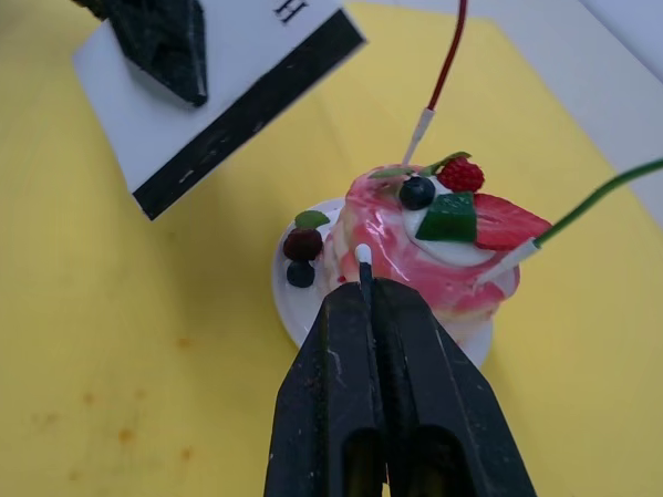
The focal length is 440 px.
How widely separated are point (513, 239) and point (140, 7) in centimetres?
15.8

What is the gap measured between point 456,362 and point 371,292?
0.024m

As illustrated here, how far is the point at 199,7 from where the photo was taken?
13.7 centimetres

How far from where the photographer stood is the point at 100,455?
0.166 metres

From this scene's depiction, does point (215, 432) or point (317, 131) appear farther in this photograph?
point (317, 131)

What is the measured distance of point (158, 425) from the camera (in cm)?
17.7

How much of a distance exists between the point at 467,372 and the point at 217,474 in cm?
14.5

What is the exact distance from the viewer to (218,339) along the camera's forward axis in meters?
0.205

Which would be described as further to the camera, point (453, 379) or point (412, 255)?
point (412, 255)

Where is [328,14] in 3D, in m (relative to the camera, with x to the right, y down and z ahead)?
(-0.001, -0.067, 0.123)

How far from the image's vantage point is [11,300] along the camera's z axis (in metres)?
0.187

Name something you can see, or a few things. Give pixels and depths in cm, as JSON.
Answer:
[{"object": "match", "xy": [364, 275], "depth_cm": 9.9}]

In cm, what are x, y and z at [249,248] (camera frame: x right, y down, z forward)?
(-4.5, 0.0, 23.9)

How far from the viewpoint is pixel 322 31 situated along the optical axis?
0.404ft

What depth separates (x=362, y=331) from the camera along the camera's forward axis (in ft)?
0.240

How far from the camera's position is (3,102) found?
246 mm

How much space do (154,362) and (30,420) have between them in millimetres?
48

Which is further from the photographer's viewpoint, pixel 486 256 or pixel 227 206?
pixel 227 206
